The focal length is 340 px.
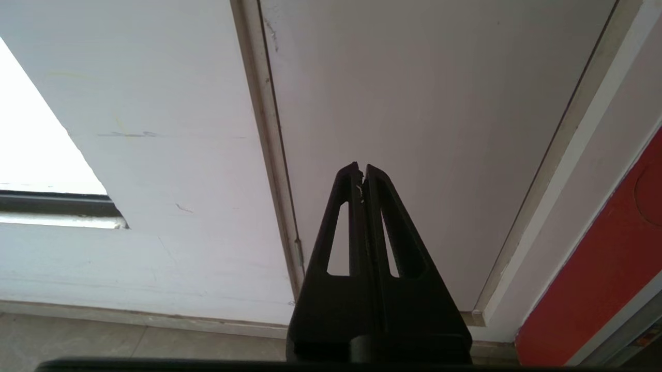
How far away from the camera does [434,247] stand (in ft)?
2.72

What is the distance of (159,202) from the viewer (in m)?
0.78

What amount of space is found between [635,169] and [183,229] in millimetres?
932

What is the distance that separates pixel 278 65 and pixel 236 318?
0.88 meters

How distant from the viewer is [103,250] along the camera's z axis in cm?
95.1

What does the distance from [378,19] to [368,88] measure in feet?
0.36

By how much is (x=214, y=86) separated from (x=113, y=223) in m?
0.55

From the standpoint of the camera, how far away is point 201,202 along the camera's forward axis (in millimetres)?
769

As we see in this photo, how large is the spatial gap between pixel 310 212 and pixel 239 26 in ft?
1.40

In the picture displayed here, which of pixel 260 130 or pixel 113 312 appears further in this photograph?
pixel 113 312

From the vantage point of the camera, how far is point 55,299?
1205 millimetres

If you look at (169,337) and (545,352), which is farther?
(169,337)

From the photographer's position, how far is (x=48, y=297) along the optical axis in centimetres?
119.8

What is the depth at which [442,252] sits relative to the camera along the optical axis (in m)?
0.84

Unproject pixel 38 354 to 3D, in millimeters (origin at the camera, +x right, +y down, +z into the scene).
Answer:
(-1032, 582, 1172)

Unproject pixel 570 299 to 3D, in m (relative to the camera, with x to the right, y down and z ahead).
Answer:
(0.511, 0.238, 0.722)

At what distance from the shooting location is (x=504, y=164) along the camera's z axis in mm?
650

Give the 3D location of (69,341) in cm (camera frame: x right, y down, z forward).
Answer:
(-94.8, 54.8, 119.8)

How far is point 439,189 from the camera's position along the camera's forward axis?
0.71 meters

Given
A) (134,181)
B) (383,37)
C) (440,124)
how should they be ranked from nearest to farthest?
(383,37) → (440,124) → (134,181)

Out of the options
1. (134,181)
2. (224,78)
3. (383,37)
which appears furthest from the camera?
(134,181)

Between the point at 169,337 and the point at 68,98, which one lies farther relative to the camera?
the point at 169,337

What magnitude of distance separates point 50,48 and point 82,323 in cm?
110.3
